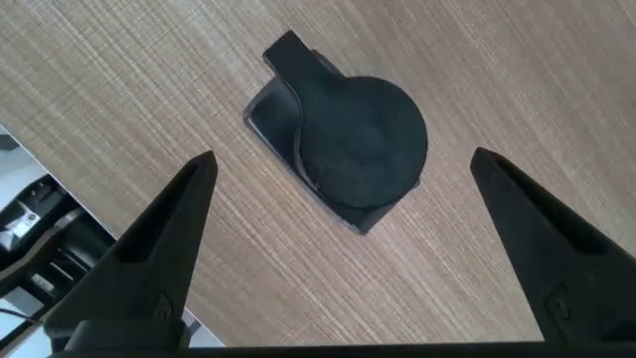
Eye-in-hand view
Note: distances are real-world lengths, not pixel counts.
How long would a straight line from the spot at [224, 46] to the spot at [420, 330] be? 8.6 inches
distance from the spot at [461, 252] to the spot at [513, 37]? 5.8 inches
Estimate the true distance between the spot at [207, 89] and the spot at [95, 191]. 3.4 inches
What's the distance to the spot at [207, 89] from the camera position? 7.5 inches
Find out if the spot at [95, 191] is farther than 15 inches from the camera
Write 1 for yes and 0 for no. 0
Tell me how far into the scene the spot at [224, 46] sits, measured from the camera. 7.5 inches
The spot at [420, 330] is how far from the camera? 8.5 inches
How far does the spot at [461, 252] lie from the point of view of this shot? 8.5 inches
